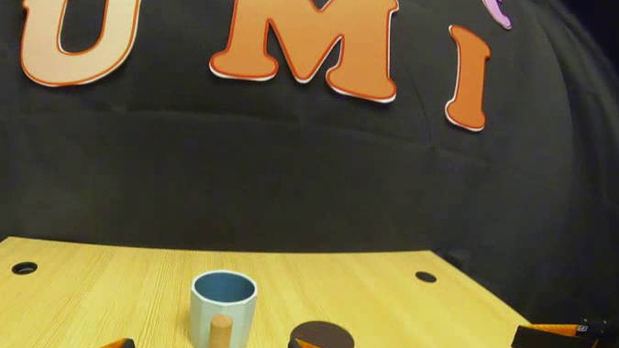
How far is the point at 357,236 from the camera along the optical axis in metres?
0.651

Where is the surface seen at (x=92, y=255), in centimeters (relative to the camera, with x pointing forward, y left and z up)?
(43.8, 42.2, -17.8)

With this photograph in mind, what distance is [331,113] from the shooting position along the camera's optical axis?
1.814 ft

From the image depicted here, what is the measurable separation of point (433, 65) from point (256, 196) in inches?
20.61

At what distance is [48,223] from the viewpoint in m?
0.429

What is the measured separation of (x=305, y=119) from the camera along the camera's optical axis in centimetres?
54.0

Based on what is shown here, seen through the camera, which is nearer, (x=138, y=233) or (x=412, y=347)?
(x=412, y=347)

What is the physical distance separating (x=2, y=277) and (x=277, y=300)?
52.5 centimetres

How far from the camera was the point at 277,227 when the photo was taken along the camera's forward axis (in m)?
0.586

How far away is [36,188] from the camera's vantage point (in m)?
0.404

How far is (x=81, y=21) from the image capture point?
14.05 inches

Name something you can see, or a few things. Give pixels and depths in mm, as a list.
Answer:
- desk (11,321): 195 mm
- cup (223,310): 273 mm

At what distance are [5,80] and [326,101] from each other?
0.659 m

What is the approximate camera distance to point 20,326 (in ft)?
0.649

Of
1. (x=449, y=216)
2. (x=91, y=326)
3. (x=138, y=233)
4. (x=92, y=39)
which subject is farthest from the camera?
(x=449, y=216)

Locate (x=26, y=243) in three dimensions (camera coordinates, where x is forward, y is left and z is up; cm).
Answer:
(39.8, 60.8, -15.4)

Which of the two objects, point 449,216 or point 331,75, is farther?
point 449,216

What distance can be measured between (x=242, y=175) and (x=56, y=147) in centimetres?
37.6
